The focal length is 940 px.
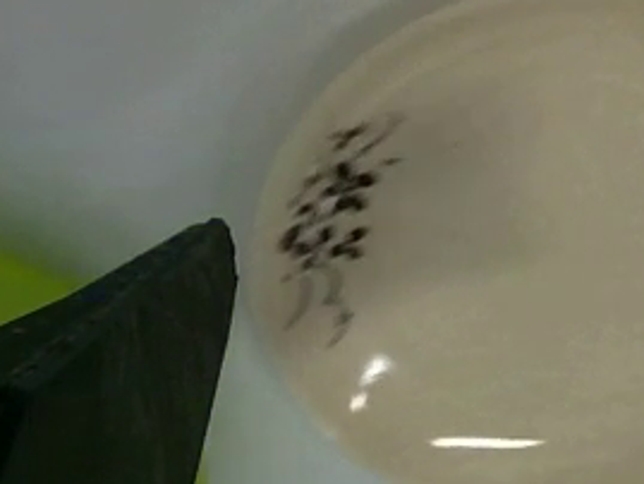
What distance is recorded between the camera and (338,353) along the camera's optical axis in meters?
0.246

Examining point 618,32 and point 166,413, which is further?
point 618,32

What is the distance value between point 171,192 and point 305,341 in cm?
4.9

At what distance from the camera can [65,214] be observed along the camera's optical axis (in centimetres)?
24.1

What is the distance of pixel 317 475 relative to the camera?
0.277 meters

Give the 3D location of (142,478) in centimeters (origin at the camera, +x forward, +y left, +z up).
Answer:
(12.3, 2.1, -2.8)

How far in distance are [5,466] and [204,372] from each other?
2.16 inches

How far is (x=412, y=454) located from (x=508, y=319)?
4.7cm

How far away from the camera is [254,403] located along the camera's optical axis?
266 mm

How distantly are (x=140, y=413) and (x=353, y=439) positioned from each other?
14.0cm

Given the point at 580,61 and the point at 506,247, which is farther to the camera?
the point at 506,247

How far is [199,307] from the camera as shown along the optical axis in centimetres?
14.2

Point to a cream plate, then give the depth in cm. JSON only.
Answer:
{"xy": [559, 236], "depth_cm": 22.6}

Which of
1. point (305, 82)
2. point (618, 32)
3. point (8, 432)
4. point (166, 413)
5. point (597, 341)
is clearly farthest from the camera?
point (597, 341)

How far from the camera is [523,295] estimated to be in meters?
0.236

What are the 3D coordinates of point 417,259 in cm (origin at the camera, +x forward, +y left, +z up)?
(23.4, -2.4, -0.4)

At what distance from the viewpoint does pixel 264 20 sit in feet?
0.684

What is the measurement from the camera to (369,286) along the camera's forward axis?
23.9cm
